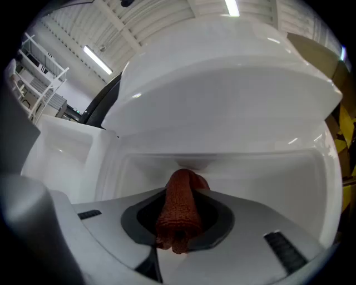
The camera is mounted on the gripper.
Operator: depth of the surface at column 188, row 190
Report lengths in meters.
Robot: roughly 0.083 meters
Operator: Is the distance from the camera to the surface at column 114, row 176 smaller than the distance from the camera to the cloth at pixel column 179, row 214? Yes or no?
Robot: no
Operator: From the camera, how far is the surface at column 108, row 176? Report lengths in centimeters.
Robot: roughly 8.9 centimeters
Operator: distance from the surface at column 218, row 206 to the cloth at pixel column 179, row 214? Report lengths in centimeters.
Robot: roughly 3.2 centimeters
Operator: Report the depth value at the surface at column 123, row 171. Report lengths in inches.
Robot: roughly 4.1 inches
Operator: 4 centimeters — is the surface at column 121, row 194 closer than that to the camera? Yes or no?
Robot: no
